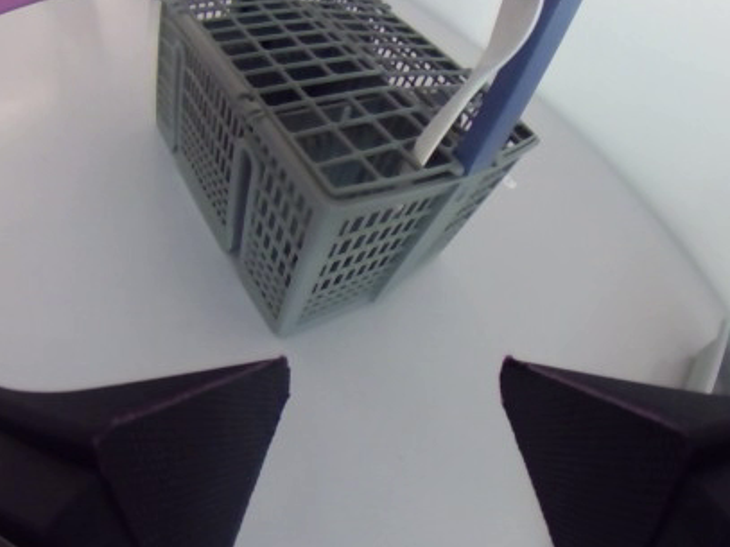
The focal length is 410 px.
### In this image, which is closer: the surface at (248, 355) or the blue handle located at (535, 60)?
The blue handle located at (535, 60).

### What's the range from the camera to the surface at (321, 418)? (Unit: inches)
8.2 inches.

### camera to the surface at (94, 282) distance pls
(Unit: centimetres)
20.2 centimetres.

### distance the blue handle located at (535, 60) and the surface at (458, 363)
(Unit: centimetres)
18.8 centimetres.

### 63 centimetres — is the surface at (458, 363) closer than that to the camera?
Yes.

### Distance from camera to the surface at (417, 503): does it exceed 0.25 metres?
No.

